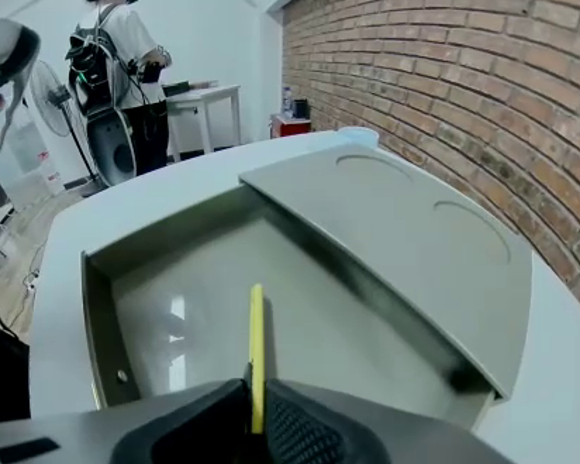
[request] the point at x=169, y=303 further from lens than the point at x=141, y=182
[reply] nope
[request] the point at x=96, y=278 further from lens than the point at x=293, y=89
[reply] nope
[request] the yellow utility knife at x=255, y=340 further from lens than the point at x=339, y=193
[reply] nope
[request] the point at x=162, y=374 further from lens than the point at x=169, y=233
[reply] nope
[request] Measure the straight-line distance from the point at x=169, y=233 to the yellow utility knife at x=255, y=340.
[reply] 11.2 cm
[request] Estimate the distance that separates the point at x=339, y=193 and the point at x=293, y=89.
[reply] 185.4 cm
